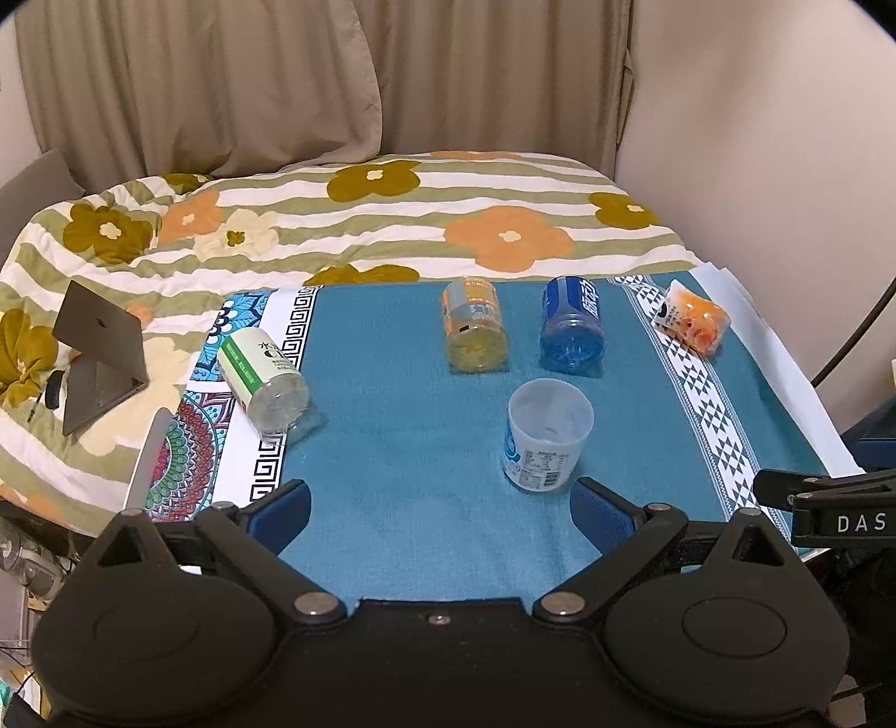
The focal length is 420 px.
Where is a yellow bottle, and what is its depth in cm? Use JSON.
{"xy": [471, 312], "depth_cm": 37.3}
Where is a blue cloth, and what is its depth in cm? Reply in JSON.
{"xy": [415, 512], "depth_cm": 31.5}
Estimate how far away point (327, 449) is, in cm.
35.0
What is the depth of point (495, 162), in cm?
113.8
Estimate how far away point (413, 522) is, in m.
0.309
